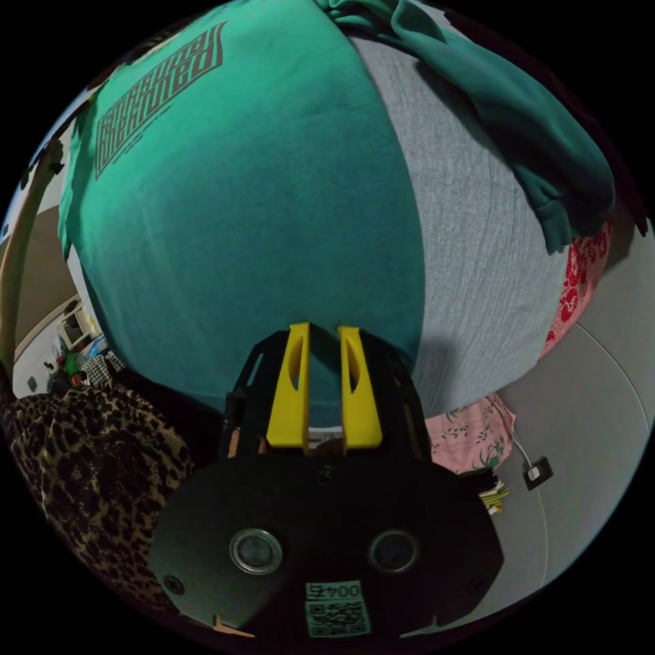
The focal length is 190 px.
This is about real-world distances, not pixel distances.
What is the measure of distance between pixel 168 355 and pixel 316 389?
241 mm

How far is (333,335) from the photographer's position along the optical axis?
19.0cm

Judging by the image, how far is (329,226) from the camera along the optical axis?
137 mm

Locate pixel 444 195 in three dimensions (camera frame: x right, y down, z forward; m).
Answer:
(0.095, -0.111, 0.111)

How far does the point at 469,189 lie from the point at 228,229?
213mm

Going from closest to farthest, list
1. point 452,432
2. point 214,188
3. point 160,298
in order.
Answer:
point 214,188, point 160,298, point 452,432

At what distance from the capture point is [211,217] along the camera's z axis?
13.6cm

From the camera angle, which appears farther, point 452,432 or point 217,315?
point 452,432

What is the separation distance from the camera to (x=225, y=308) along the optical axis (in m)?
0.185

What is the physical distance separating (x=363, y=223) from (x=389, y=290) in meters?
0.062

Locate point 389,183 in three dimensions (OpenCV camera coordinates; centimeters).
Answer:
(4.7, -11.3, 11.4)

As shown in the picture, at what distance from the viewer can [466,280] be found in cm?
14.5

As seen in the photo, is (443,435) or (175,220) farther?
(443,435)

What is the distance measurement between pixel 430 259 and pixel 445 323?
69mm

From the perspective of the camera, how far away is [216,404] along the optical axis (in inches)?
11.23

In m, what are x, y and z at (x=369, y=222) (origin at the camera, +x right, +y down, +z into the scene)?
(0.033, -0.086, 0.132)

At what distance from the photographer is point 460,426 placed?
1.970ft

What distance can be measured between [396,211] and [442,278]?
0.072m

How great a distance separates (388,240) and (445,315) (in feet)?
0.306

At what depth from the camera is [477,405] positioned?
24.48 inches

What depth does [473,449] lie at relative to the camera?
1.673 feet

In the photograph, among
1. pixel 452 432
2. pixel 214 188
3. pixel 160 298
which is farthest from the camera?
pixel 452 432
